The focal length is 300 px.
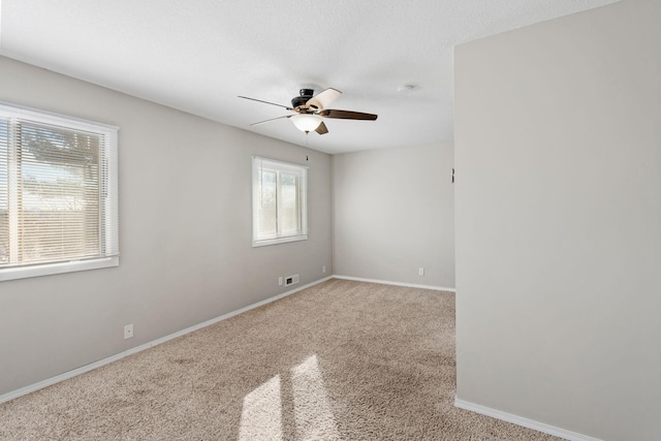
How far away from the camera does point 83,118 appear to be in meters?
2.54

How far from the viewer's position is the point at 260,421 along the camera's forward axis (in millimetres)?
1937

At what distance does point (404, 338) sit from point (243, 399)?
5.78 ft

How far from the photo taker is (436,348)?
2953 mm

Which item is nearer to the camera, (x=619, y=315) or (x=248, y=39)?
(x=619, y=315)

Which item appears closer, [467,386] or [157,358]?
[467,386]

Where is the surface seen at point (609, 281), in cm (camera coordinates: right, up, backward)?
(154, -34, -166)

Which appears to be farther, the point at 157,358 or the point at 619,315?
the point at 157,358

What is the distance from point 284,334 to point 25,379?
2.08m

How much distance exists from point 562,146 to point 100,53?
3.10 metres

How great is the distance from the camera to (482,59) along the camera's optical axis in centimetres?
197

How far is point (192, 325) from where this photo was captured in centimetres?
347

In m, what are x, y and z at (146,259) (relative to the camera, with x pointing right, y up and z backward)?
(-1.85, -0.39, -3.02)

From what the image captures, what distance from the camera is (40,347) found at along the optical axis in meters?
2.32

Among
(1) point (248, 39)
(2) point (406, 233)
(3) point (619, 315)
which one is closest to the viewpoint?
(3) point (619, 315)

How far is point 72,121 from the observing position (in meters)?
2.46

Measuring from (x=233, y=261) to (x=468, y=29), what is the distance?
346 centimetres

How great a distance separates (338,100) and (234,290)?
271 centimetres

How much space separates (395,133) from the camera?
14.6ft

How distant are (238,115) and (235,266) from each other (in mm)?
1923

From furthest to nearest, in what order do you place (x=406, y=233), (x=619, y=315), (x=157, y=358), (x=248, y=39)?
(x=406, y=233) → (x=157, y=358) → (x=248, y=39) → (x=619, y=315)

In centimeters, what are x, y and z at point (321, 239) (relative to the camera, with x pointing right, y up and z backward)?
(-17, -36, -576)

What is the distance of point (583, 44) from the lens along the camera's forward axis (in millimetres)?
1702
